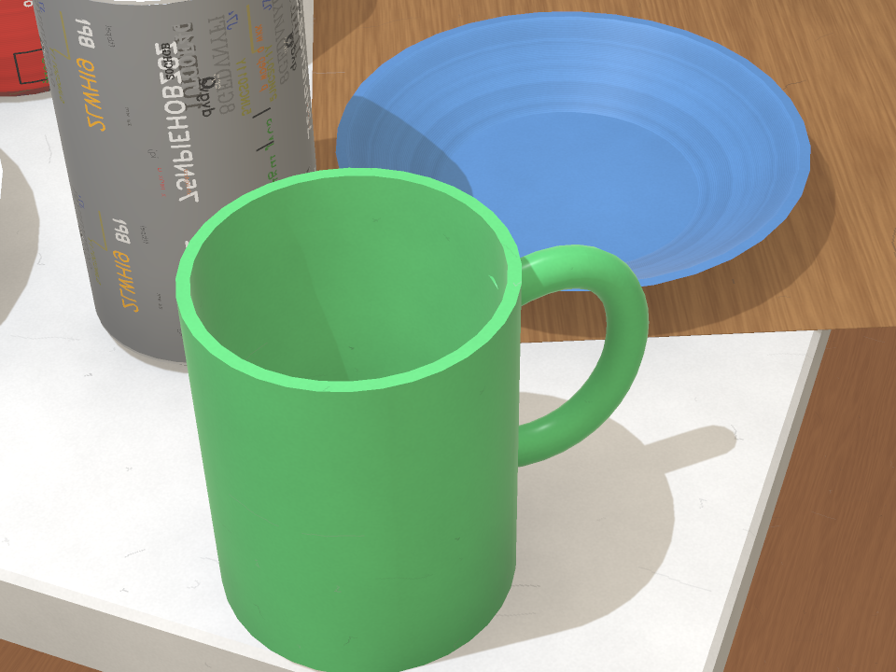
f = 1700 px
- How far off is the plate at pixel x=591, y=135 from whoever took this picture?
A. 25.3 cm B. 11.9 cm C. 53.9 cm D. 5.6 cm
- C
- How far off is the mug at pixel x=389, y=464 from whoever took this picture?
A. 110.3 cm B. 34.5 cm C. 197.2 cm D. 61.7 cm
- B
- How far off is the surface at x=638, y=651 from whoever took this picture?
A. 39.5 cm B. 10.4 cm C. 20.3 cm
- A
- How far off is the surface at x=124, y=331 from whoever took this picture?
A. 46.4 cm B. 20.6 cm C. 69.5 cm D. 31.0 cm
- A
- How far off is the surface at x=530, y=578 from whoever took this picture?
A. 41.2 cm B. 25.1 cm
- A
- How far off is the surface at x=642, y=570 from whoever took this picture?
A. 41.3 cm B. 77.9 cm C. 21.9 cm
- A
- Could you estimate how far the surface at x=860, y=637 is from the camera?
A. 43.7 cm B. 140.6 cm C. 78.4 cm D. 24.3 cm
- B
- Range to the surface at x=335, y=40?
A. 59.0 cm B. 125.4 cm
- A
